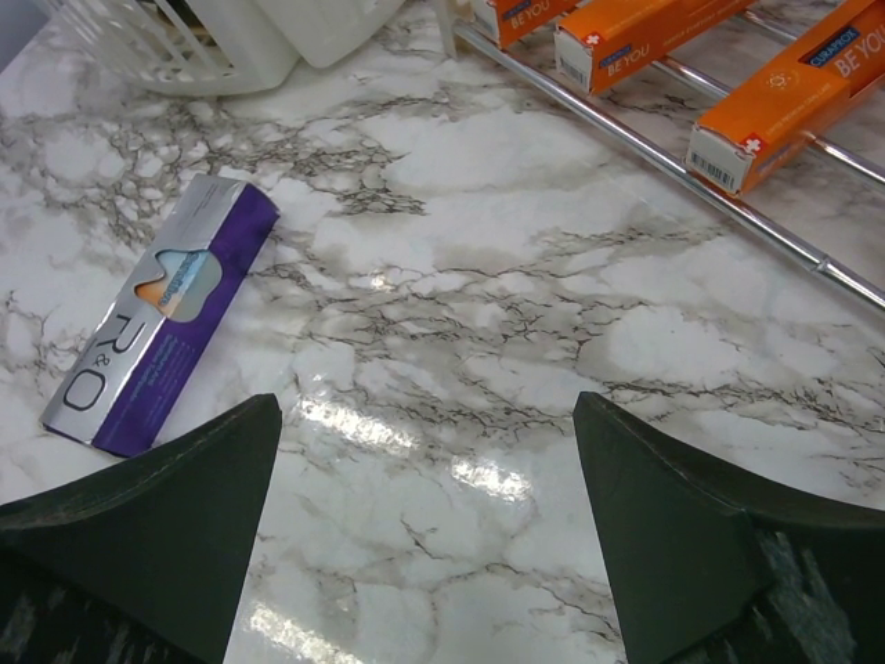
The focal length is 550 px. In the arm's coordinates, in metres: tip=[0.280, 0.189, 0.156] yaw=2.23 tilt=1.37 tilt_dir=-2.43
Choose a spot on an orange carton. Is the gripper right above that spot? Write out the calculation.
Orange carton: at (831, 68)
Spot straight below the gripper: (500, 503)
Offset right in the picture ~ 0.185 m
Offset up in the picture ~ 0.187 m
Picture right, in the arm's axes = (cos(yaw), sin(yaw)) = (cos(2.23), sin(2.23)) = (-0.612, 0.790)
Picture up, in the arm's axes = (-sin(yaw), cos(yaw)) = (-0.790, -0.612)
Move = offset right * picture right + offset up * picture up = 0.185 * (-0.612, 0.790) + 0.187 * (-0.790, -0.612) = (-0.261, 0.032) m
Target = tip + move = (0.280, 0.189) + (-0.261, 0.032) = (0.019, 0.221) m
Distance to move = sqrt((-0.261)**2 + 0.032**2) = 0.263 m
Lined up (within 0.02 m)? 0.263 >= 0.02, so no
